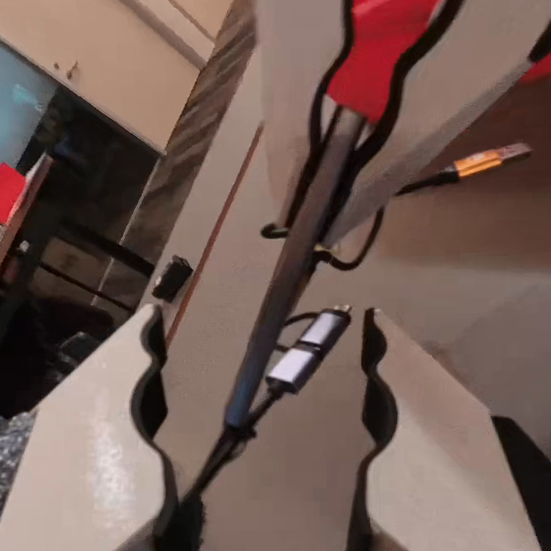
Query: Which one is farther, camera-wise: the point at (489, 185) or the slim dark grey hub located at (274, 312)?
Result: Farther: the point at (489, 185)
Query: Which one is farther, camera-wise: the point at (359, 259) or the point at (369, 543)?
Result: Farther: the point at (359, 259)
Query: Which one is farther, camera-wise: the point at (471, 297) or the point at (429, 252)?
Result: Farther: the point at (429, 252)
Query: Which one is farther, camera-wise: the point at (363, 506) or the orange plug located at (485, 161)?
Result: Farther: the orange plug located at (485, 161)
